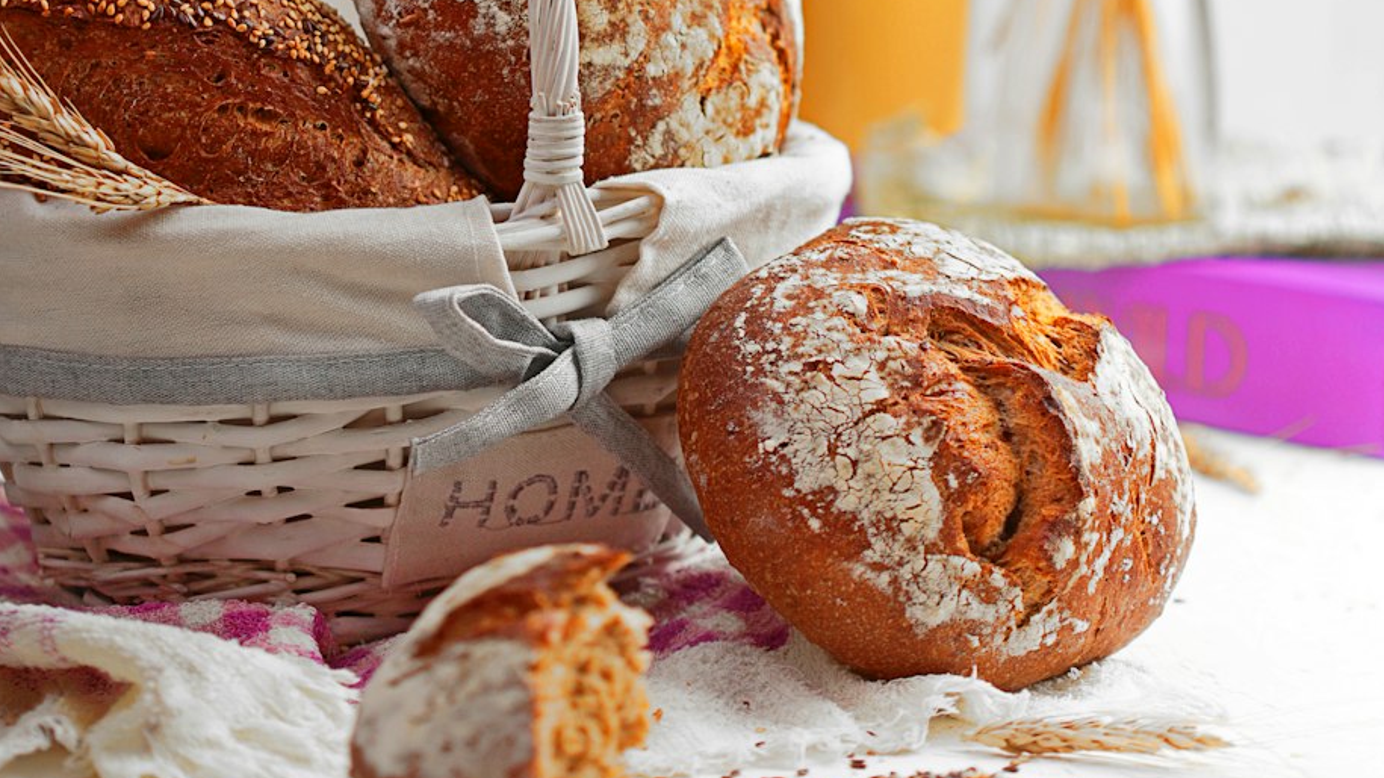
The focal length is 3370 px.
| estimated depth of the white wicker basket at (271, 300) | 33.1 inches. |
